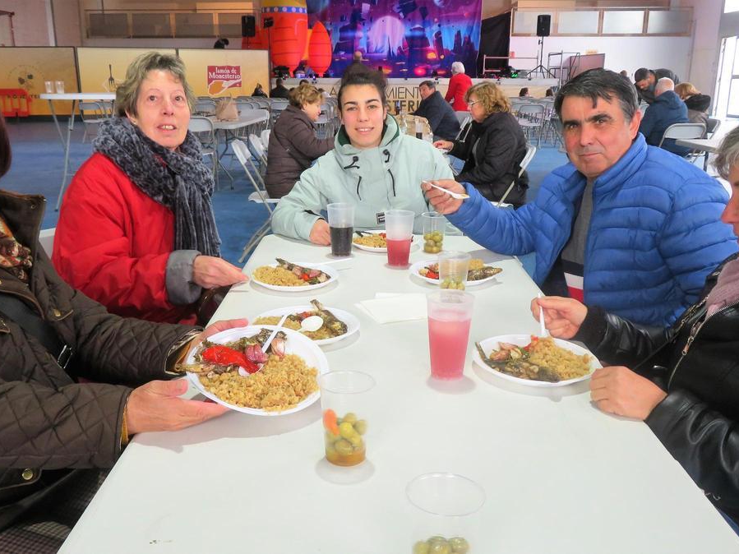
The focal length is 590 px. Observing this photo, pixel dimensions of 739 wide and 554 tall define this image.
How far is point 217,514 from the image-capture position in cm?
85

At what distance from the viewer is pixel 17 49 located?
15055 millimetres

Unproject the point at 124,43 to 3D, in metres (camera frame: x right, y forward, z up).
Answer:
(-8.41, 20.11, 8.03)

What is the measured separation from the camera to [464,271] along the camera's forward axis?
1715 millimetres

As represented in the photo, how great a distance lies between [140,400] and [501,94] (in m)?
4.60

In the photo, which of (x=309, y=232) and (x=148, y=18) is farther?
(x=148, y=18)

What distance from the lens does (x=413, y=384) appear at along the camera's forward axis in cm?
124

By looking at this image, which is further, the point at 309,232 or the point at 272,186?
the point at 272,186

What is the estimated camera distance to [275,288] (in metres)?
1.77

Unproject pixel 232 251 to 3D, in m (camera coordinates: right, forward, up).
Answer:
(-1.20, 5.12, 0.22)

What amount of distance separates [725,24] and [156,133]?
20.3 meters

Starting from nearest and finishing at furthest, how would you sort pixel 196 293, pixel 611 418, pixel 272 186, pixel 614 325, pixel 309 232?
pixel 611 418 < pixel 614 325 < pixel 196 293 < pixel 309 232 < pixel 272 186

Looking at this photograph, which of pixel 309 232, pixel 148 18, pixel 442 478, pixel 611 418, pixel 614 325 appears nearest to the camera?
pixel 442 478

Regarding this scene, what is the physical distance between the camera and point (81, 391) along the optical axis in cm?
108

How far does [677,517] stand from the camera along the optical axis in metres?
0.86

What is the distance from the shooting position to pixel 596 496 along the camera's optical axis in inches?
35.2

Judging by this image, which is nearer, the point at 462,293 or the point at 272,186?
the point at 462,293

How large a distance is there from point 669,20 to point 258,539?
2278cm

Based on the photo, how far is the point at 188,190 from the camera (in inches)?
91.5

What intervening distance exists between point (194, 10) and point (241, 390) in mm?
22251

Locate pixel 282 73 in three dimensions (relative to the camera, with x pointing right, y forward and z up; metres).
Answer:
(-2.26, 15.30, 5.28)

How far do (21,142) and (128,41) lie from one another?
977cm

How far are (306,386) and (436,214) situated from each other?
1242 mm
